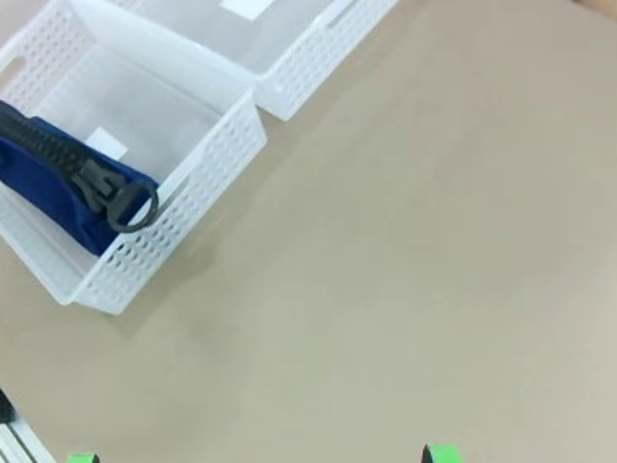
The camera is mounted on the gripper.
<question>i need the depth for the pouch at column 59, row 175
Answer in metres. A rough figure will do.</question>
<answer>0.42 metres</answer>
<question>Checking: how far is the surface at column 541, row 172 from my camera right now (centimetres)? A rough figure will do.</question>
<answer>42 centimetres</answer>
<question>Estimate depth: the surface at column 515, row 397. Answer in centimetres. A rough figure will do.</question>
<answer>36 centimetres</answer>
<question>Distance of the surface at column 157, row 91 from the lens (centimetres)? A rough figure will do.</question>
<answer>54 centimetres</answer>
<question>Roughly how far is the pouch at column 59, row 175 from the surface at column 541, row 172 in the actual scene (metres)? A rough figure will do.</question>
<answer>0.36 metres</answer>
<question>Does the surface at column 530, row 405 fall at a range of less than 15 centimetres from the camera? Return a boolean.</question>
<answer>false</answer>
